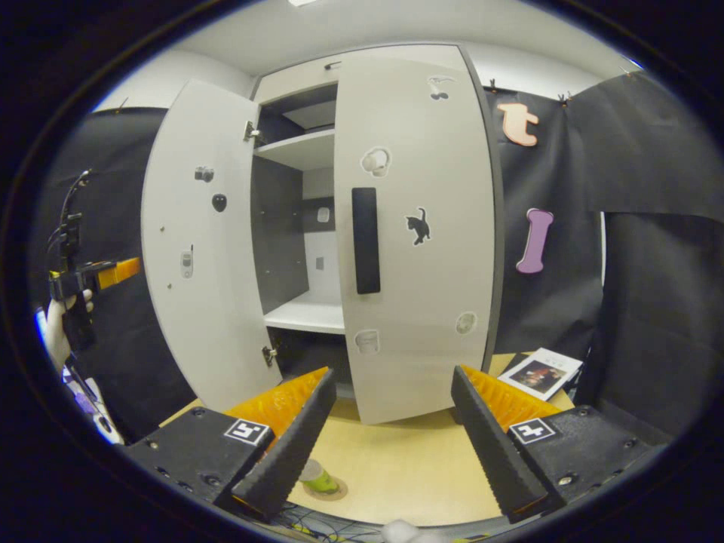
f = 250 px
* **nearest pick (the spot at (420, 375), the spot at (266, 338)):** spot at (420, 375)
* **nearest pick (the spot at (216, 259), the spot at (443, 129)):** spot at (443, 129)
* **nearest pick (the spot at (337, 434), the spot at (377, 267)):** spot at (377, 267)
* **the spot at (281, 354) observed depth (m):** 0.597
